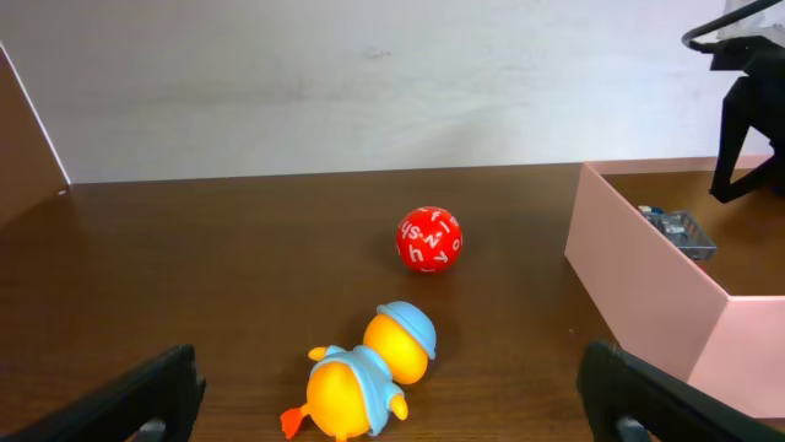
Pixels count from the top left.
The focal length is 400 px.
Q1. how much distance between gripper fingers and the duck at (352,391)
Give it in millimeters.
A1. Distance is 161 mm.

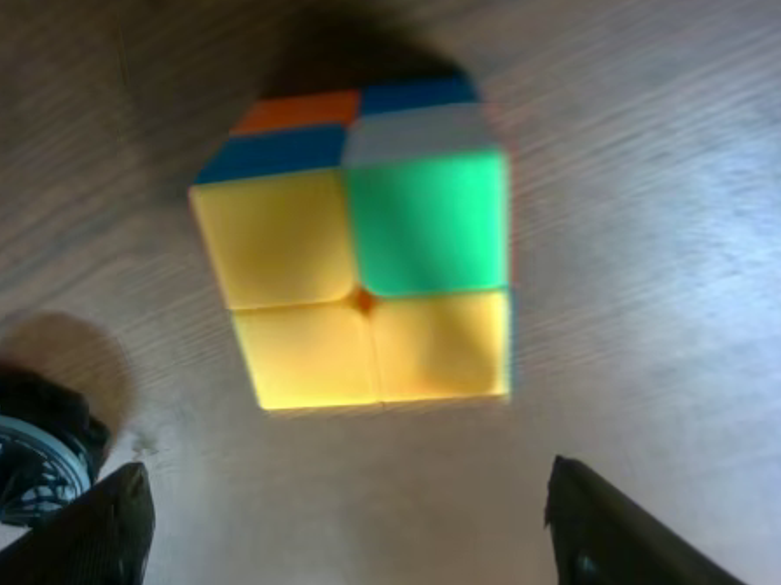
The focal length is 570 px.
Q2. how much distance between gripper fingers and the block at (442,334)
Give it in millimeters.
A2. Distance is 33 mm.

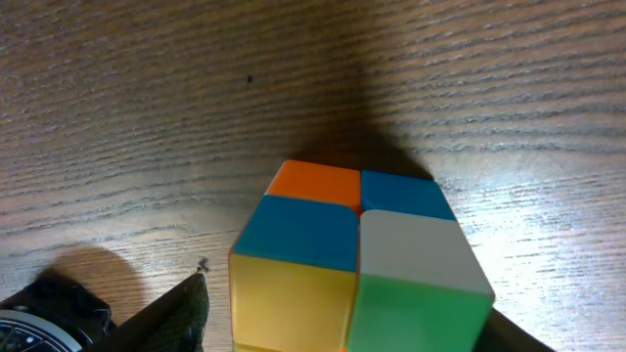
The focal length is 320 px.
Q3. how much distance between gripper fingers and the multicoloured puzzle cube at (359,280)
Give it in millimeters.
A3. Distance is 37 mm.

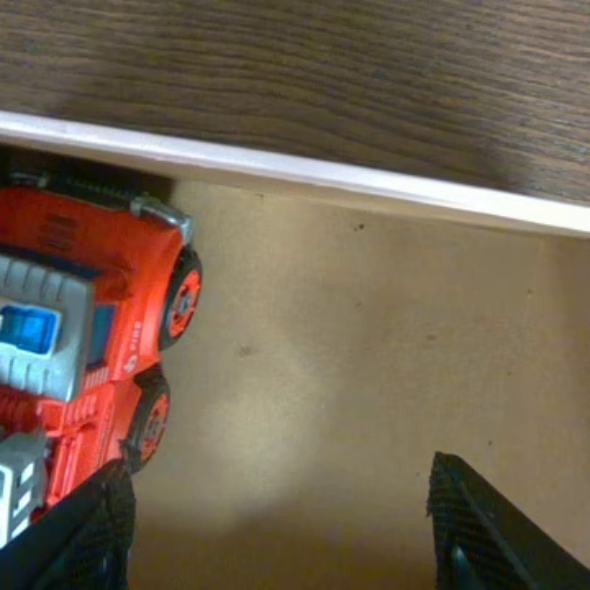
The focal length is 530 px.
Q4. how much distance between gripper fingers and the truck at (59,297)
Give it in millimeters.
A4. Distance is 66 mm.

